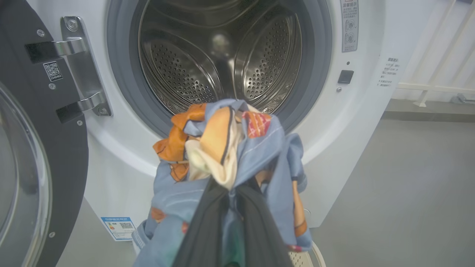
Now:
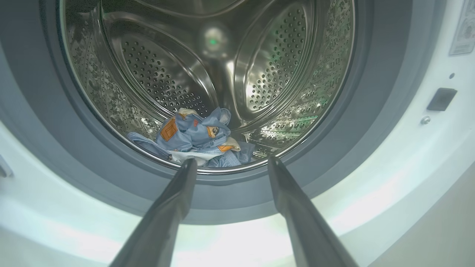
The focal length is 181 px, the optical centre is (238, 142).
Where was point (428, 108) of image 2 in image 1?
[338, 82]
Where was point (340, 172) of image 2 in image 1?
[293, 122]
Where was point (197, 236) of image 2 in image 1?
hidden
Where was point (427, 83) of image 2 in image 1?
[333, 68]
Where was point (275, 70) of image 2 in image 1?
[266, 66]
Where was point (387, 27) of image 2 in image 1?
[306, 39]
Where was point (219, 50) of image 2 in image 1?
[223, 51]
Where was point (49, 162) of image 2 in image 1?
[135, 108]
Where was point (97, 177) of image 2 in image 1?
[157, 119]
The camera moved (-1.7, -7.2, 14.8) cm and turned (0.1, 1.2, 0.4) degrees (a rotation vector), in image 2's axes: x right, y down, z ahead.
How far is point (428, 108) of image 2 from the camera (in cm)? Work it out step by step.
In image 1: (338, 82)
Lens distortion: too large to triangulate
Depth ≈ 16.7 cm
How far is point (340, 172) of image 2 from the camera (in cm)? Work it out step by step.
In image 1: (293, 122)
Lens distortion: small
With the camera's turn undone = (293, 122) rotated by (-0.1, -1.2, -0.4) degrees = (289, 122)
Parallax in x = 289 - 340 = -51 px
Pixels from centre = 289 - 238 = 51 px
Depth = (focal length × move right - pixels from centre × move ahead) / parallax = (181 × (-1.7) - 51 × 14.8) / (-51) = (-307.7 - 754.8) / (-51) = -1062.5 / (-51) = 20.8 cm
